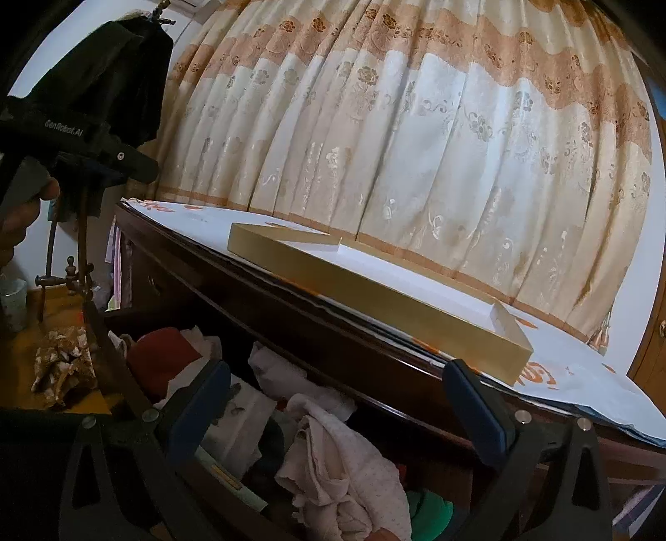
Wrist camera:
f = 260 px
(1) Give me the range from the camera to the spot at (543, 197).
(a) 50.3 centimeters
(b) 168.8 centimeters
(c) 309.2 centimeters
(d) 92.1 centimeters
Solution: (a) 50.3 centimeters
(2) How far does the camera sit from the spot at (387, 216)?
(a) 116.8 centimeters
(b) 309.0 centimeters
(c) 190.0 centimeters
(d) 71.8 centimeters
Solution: (d) 71.8 centimeters
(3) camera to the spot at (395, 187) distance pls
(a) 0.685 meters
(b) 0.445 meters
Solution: (a) 0.685 meters
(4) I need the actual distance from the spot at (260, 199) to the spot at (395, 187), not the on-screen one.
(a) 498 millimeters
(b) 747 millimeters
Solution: (a) 498 millimeters
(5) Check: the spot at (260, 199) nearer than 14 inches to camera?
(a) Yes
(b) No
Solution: (b) No
